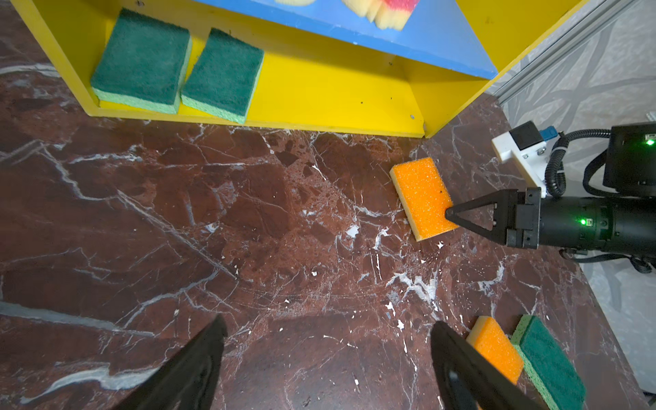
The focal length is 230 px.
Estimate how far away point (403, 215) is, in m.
0.36
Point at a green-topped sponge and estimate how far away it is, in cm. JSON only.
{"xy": [547, 366], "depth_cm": 33.3}
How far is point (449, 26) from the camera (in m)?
0.33
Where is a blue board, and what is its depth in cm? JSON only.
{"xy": [436, 40], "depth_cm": 29.6}
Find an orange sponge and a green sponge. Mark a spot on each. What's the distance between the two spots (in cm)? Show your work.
Orange sponge: at (422, 192), depth ≈ 36.0 cm
Green sponge: at (140, 73), depth ≈ 24.7 cm
Gap across the image ≈ 36.8 cm
Depth gap = 36.0 - 24.7 = 11.3 cm
Total distance = √(gap across the image² + depth gap²) = √(36.8² + 11.3²) = 38.5 cm
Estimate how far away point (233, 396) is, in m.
0.20
